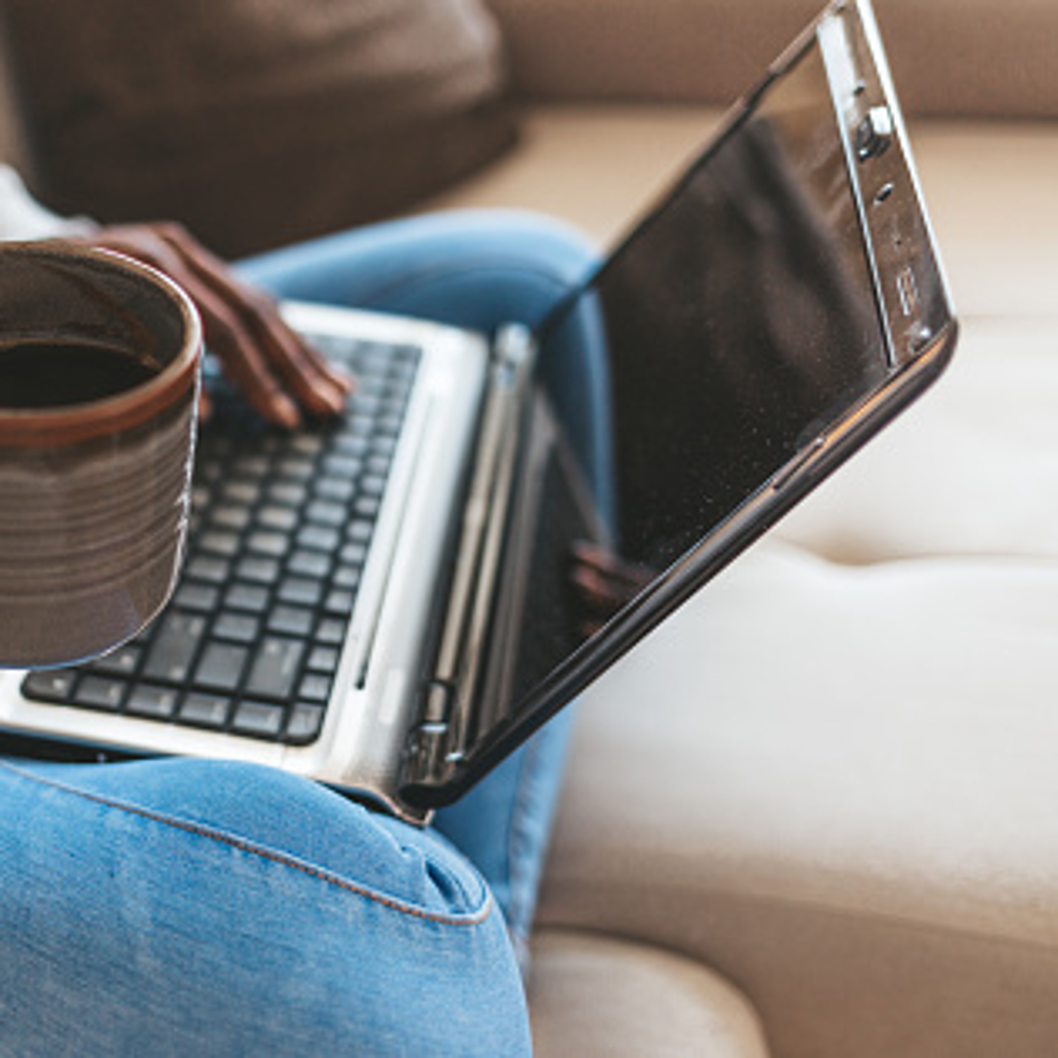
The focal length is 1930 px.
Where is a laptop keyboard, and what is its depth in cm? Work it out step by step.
Position in the image: (262, 567)
Opposite edges: (169, 721), (393, 346)
Span in pixels = √((393 - 169)² + (721 - 346)²) = 437 px
Real span ≈ 13.8 cm
Depth = focal length · real span / span in pixels = 1930 · 13.8 / 437 = 60.9 cm
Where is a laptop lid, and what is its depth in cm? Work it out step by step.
Position in the image: (704, 386)
Opposite edges: (430, 801), (892, 92)
Span in pixels = √((892 - 430)² + (801 - 92)²) = 846 px
Real span ≈ 25.7 cm
Depth = focal length · real span / span in pixels = 1930 · 25.7 / 846 = 58.6 cm
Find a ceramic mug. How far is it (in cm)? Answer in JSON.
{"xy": [21, 443], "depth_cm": 40.3}
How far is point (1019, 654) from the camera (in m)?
0.655
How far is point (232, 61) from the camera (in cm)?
89.4
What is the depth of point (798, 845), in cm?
60.1
